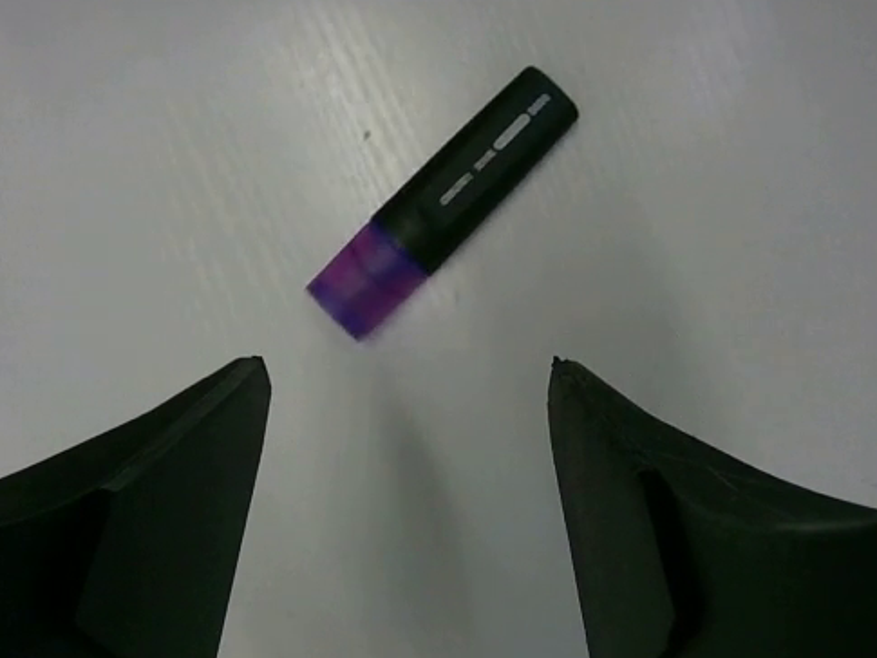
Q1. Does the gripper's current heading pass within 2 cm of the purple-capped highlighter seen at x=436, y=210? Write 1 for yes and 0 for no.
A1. 0

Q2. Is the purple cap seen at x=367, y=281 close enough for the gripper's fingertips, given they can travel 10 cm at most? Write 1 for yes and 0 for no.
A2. 1

